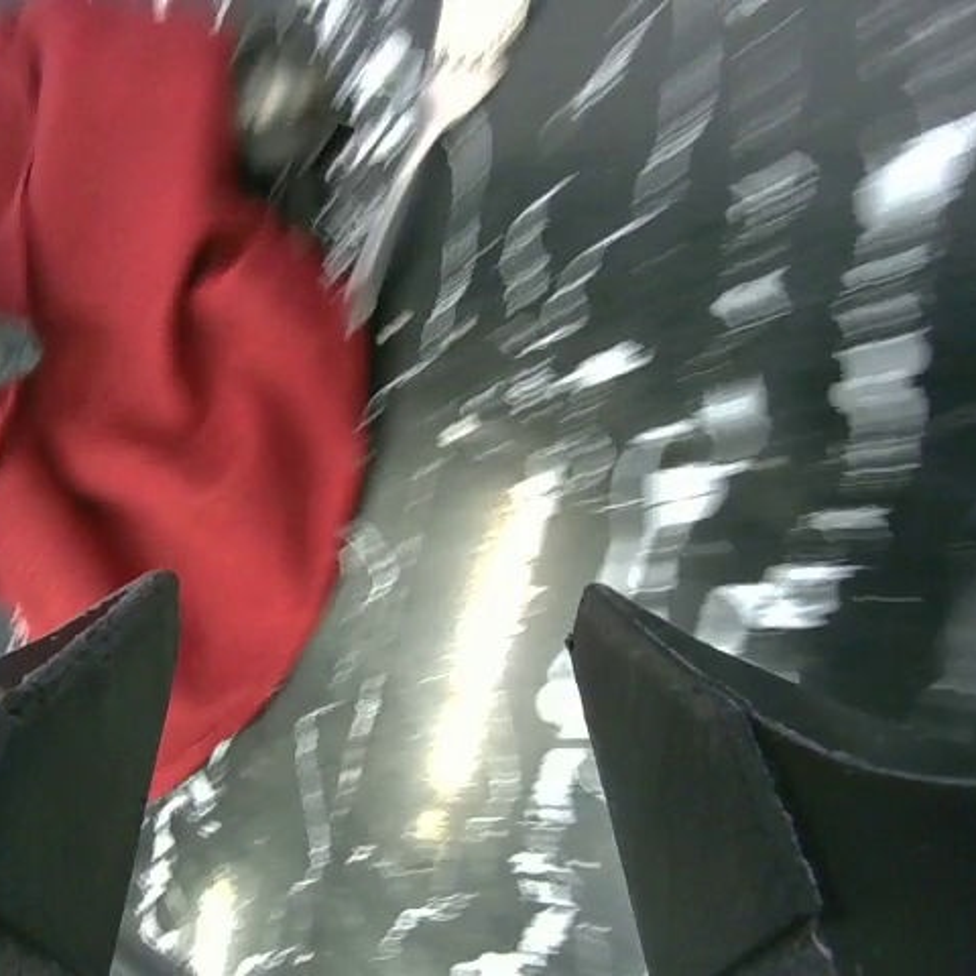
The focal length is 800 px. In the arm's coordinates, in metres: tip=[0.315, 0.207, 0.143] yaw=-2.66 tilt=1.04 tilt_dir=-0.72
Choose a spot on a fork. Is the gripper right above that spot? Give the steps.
Fork: pixel (434, 92)
Where the gripper would land: (582, 577)
Offset right in the picture ≈ -0.047 m
Offset up in the picture ≈ 0.176 m
Picture right, in the arm's axes = (cos(yaw), sin(yaw)) = (cos(-2.66), sin(-2.66)) = (-0.886, -0.463)
Picture up, in the arm's axes = (-sin(yaw), cos(yaw)) = (0.463, -0.886)
Move = offset right * picture right + offset up * picture up = -0.047 * (-0.886, -0.463) + 0.176 * (0.463, -0.886) = (0.123, -0.134) m
Goal = tip + move = (0.315, 0.207) + (0.123, -0.134) = (0.438, 0.073) m
Distance to move = sqrt(0.123^2 + (-0.134)^2) = 0.182 m
Lined up (within 0.02 m)? 0.182 >= 0.02, so no
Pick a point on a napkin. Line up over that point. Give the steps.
Napkin: pixel (145, 446)
Where the gripper would land: (582, 577)
Offset right in the picture ≈ -0.146 m
Offset up in the picture ≈ 0.049 m
Picture right, in the arm's axes = (cos(yaw), sin(yaw)) = (cos(-2.66), sin(-2.66)) = (-0.886, -0.463)
Picture up, in the arm's axes = (-sin(yaw), cos(yaw)) = (0.463, -0.886)
Move = offset right * picture right + offset up * picture up = -0.146 * (-0.886, -0.463) + 0.049 * (0.463, -0.886) = (0.152, 0.024) m
Goal = tip + move = (0.315, 0.207) + (0.152, 0.024) = (0.467, 0.231) m
Distance to move = sqrt(0.152^2 + 0.024^2) = 0.154 m
Lined up to begin with (within 0.02 m)? 0.154 >= 0.02, so no
